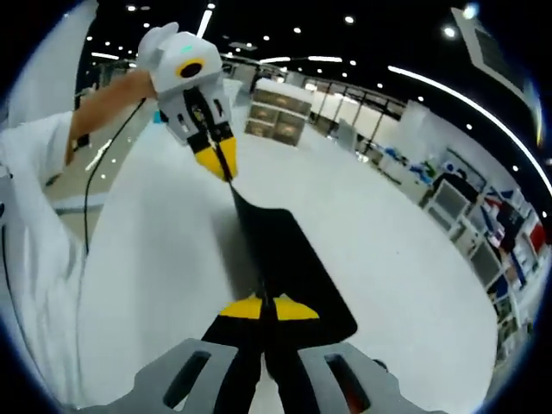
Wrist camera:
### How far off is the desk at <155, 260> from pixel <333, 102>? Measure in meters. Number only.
6.416

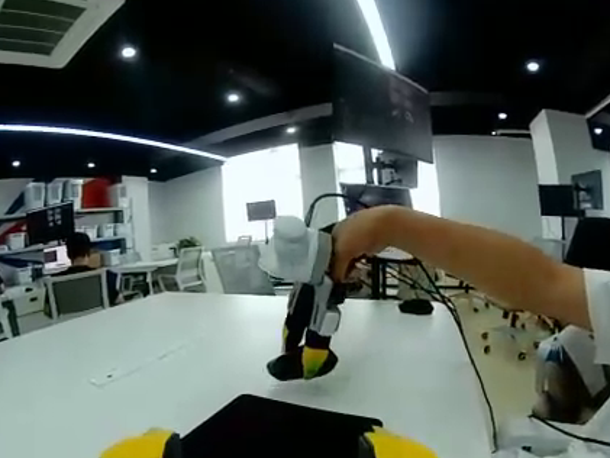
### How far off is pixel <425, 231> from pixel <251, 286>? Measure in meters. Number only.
1.831

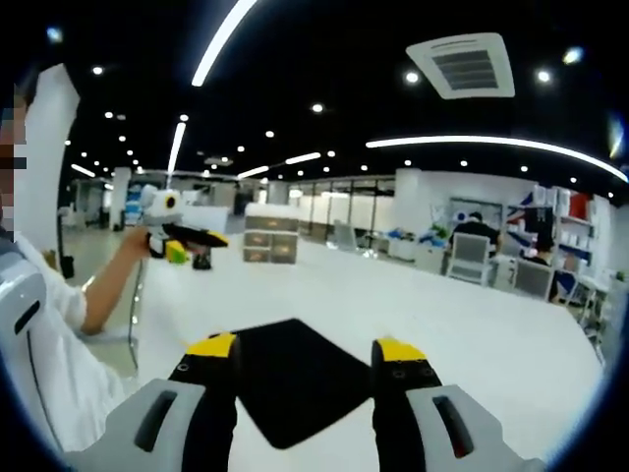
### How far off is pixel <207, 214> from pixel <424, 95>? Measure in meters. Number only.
2.929

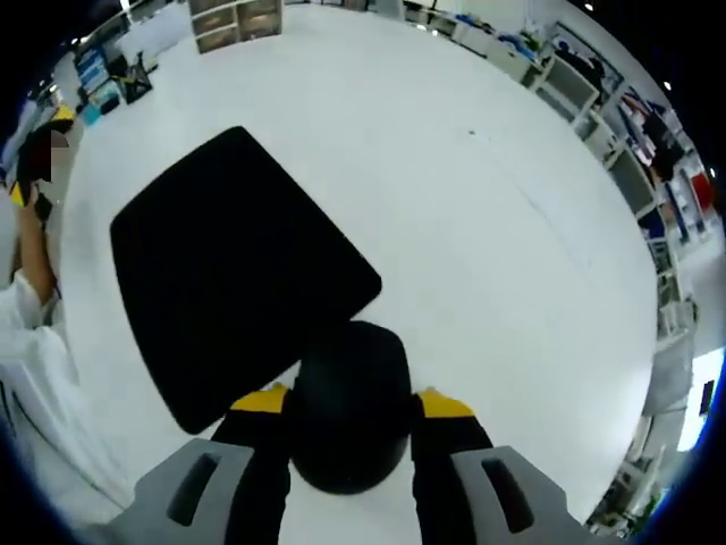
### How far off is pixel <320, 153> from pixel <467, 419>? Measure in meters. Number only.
0.239

